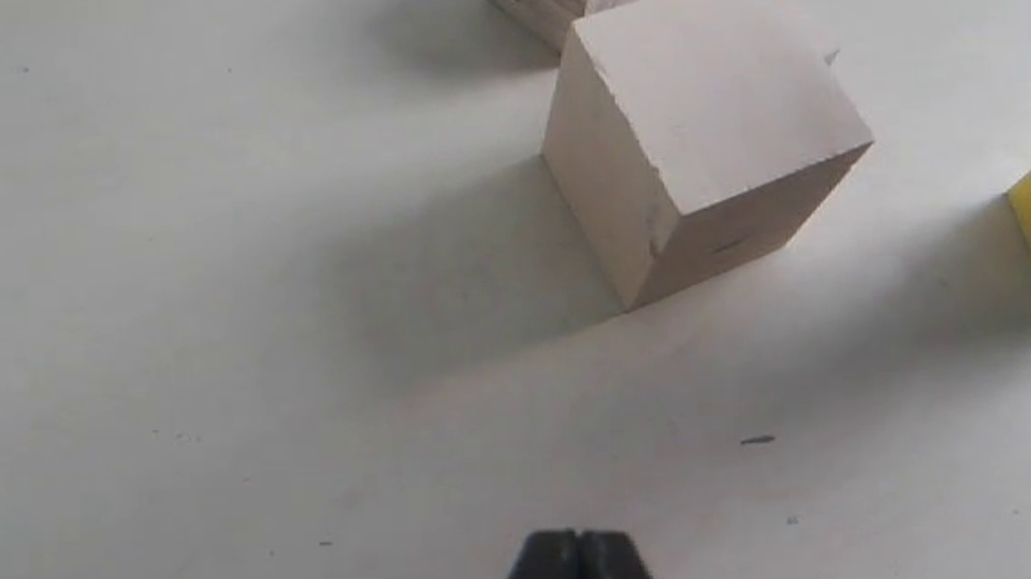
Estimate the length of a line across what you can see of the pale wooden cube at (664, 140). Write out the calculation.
Actual size ≈ 10.9 cm
Edge pixels: (564, 192), (822, 60)
Apparent size = √((822 - 564)² + (192 - 60)²) = 290 px
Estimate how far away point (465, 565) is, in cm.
31.2
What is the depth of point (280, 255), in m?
0.339
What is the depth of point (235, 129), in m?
0.354
